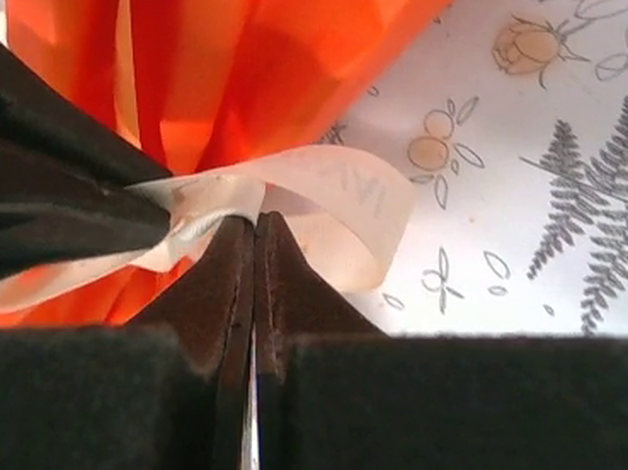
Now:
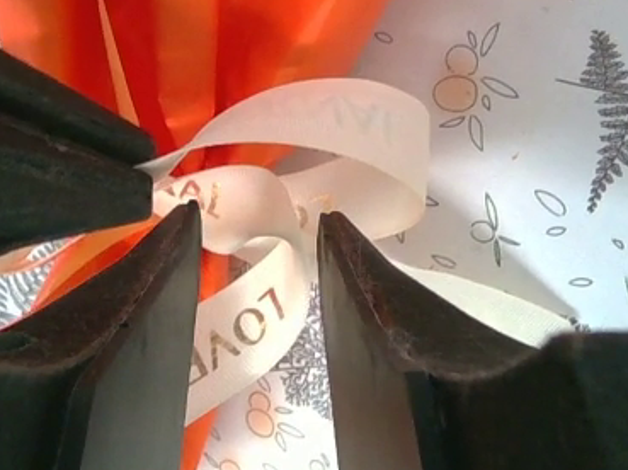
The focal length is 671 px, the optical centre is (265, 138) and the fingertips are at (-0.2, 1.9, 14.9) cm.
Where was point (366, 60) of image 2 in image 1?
[355, 109]
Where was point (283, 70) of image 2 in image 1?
[286, 119]
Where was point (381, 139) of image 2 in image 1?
[374, 208]
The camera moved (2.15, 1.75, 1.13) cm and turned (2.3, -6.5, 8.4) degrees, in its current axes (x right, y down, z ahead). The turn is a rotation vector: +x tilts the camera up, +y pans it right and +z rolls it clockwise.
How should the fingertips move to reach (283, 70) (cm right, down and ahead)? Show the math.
Same point in image 1: (286, 119)
Lens distortion: small
With the camera's turn undone = (286, 119) rotated by (-2.3, 6.5, -8.4) degrees = (361, 137)
Parallax in x = 361 - 283 = 78 px
Pixels from centre = 361 - 265 = 96 px
Depth = (focal length * move right - pixels from centre * move ahead) / parallax = (671 * 2.15 - 96 * 1.13) / 78 = (1442.65 - 108.48) / 78 = 1334.17 / 78 = 17.1 cm
Right of the camera = (x - centre x) * depth / focal length = (283 - 265) * 17.1 / 671 = 0.5 cm
Down from the camera = (y - centre y) * depth / focal length = (70 - 138) * 17.1 / 671 = -1.7 cm
From the fingertips = (right, down, depth) - fingertips = (0.5, -1.7, 17.1) - (-0.2, 1.9, 14.9) = (0.7, -3.6, 2.2) cm
Is that point where the fingertips would close? no
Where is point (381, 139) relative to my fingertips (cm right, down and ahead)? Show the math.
Same point in image 1: (374, 208)
Lens distortion: small
With the camera's turn undone = (374, 208) rotated by (-2.3, 6.5, -8.4) degrees = (466, 215)
Parallax in x = 466 - 381 = 85 px
Pixels from centre = 466 - 265 = 201 px
Depth = (focal length * move right - pixels from centre * move ahead) / parallax = (671 * 2.15 - 201 * 1.13) / 85 = (1442.65 - 227.13) / 85 = 1215.52 / 85 = 14.3 cm
Right of the camera = (x - centre x) * depth / focal length = (381 - 265) * 14.3 / 671 = 2.5 cm
Down from the camera = (y - centre y) * depth / focal length = (139 - 138) * 14.3 / 671 = 0.0 cm
From the fingertips = (right, down, depth) - fingertips = (2.5, 0.0, 14.3) - (-0.2, 1.9, 14.9) = (2.7, -1.9, -0.6) cm
Is that point where the fingertips would close? maybe
